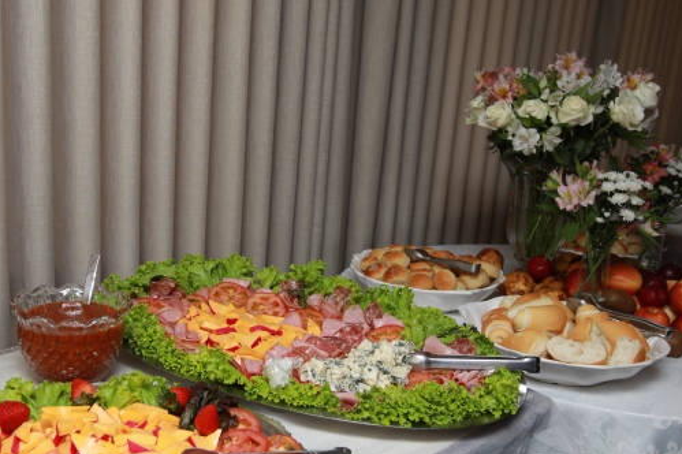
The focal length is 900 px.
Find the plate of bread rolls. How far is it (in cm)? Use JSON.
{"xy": [565, 337], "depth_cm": 126.5}
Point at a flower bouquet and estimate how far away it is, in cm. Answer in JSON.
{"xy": [556, 131], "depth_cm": 161.4}
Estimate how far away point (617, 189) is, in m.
1.457
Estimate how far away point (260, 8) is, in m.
1.874
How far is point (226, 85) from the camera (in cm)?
183.5
